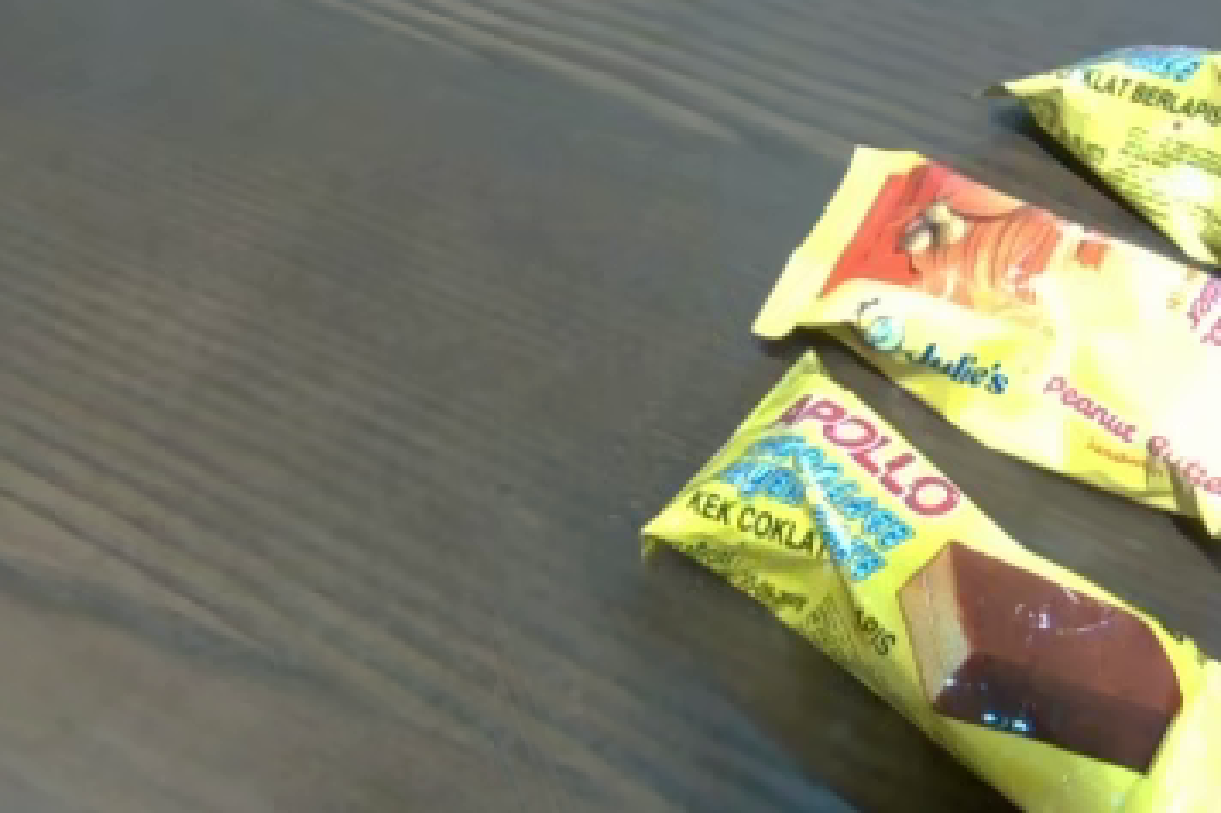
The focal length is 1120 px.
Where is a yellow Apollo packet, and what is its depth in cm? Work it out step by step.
Location: (1054, 687)
Edges: (923, 724), (1045, 563)
Apparent span = sqrt((1045 - 923)^2 + (724 - 563)^2) = 202 px
Real span: about 3.4 cm
Distance from the camera = focal length * real span / apparent span = 1120 * 3.4 / 202 = 18.9 cm
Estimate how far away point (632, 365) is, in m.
0.247
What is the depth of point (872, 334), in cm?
22.6
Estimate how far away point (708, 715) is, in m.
0.204
